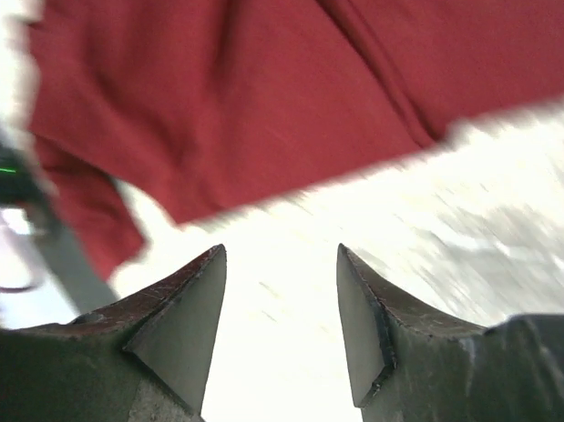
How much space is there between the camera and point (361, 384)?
93 mm

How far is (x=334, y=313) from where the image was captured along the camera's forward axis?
0.251 metres

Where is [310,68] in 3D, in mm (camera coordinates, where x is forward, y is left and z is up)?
(207, -16, 83)

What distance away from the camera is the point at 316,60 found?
0.203 meters

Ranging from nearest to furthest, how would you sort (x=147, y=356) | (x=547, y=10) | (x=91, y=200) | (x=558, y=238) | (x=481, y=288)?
(x=147, y=356) → (x=547, y=10) → (x=558, y=238) → (x=481, y=288) → (x=91, y=200)

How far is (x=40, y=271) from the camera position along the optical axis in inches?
22.99

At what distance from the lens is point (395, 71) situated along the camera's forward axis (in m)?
0.180

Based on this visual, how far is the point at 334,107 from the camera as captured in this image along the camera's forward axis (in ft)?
0.670

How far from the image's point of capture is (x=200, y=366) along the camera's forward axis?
111mm

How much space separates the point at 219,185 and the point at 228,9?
0.387 ft

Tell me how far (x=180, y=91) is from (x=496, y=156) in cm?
21.8

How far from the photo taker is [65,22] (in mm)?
335

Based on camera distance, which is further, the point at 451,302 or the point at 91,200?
the point at 91,200

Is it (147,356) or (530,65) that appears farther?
(530,65)

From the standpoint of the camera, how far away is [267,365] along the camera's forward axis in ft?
1.024

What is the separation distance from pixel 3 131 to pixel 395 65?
1.805 feet

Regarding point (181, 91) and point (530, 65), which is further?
point (181, 91)

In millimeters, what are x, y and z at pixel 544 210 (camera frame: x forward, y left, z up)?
(161, -122, 0)

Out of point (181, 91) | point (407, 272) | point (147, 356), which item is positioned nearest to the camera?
point (147, 356)

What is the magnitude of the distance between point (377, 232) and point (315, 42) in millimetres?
116

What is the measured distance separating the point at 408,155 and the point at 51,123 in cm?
29.5

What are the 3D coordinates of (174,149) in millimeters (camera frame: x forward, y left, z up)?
(285, 85, 49)

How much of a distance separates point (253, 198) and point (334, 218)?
0.064 m
